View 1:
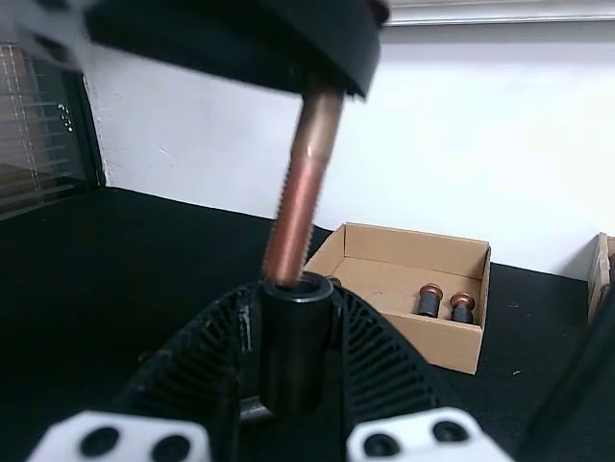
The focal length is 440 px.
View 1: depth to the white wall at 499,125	42.3cm
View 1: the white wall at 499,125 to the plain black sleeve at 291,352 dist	38.4cm
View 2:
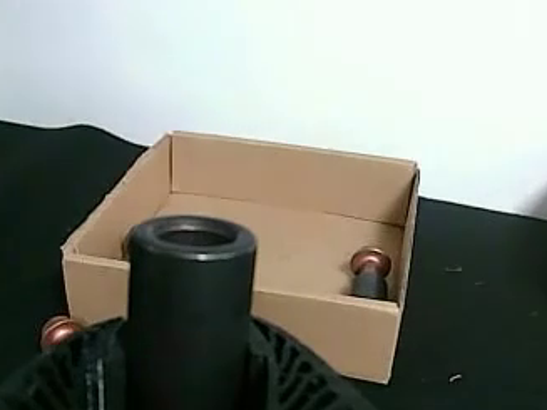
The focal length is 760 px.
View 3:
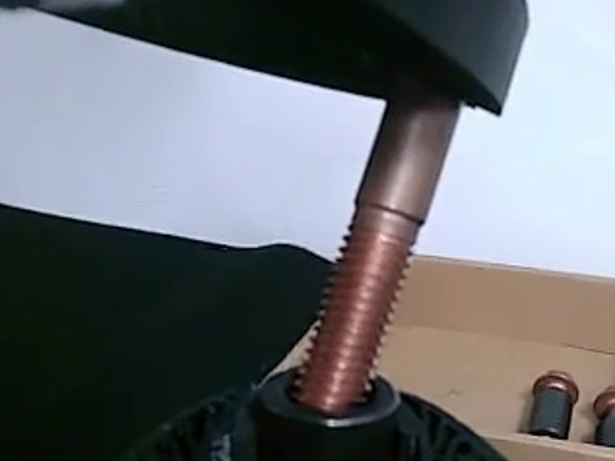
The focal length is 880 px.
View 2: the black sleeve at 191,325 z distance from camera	11.2cm
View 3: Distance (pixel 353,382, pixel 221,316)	38.3cm
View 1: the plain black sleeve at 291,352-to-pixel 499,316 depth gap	26.8cm
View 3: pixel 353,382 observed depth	11.6cm
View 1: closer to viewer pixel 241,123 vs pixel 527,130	pixel 527,130
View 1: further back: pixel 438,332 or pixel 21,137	pixel 21,137
